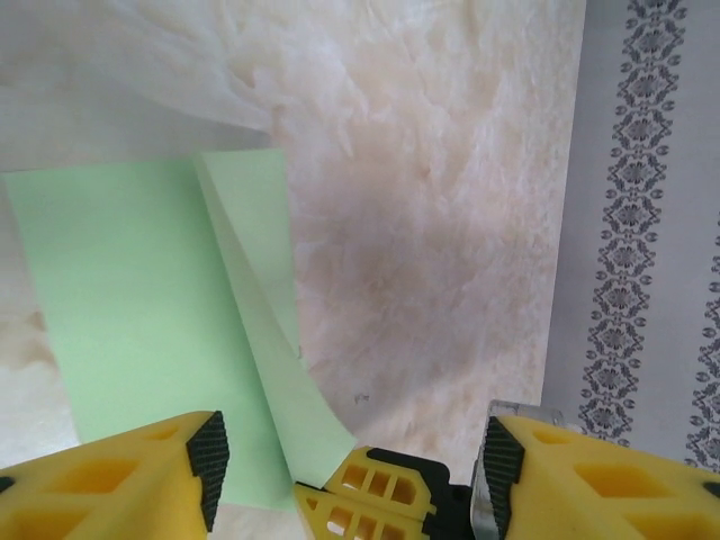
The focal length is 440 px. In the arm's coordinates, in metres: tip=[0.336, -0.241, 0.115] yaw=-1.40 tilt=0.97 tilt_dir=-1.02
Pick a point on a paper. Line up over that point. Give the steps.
Paper: pixel (149, 338)
Spot straight below the gripper: (122, 346)
Gap right in the image ≈ 0.009 m
Gap up in the image ≈ 0.000 m
Image right, in the arm's axes = (cos(yaw), sin(yaw)) = (cos(-1.40), sin(-1.40)) = (0.170, -0.985)
Image up, in the arm's axes = (-sin(yaw), cos(yaw)) = (0.985, 0.170)
Move = gap right × image right + gap up × image up = 0.009 × (0.170, -0.985) + 0.000 × (0.985, 0.170) = (0.002, -0.009) m
New position = tip + move = (0.336, -0.241) + (0.002, -0.009) = (0.338, -0.250) m
Distance to move = √(0.002² + (-0.009)²) = 0.009 m
Already lined up (within 0.02 m)? 0.009 < 0.02, so yes
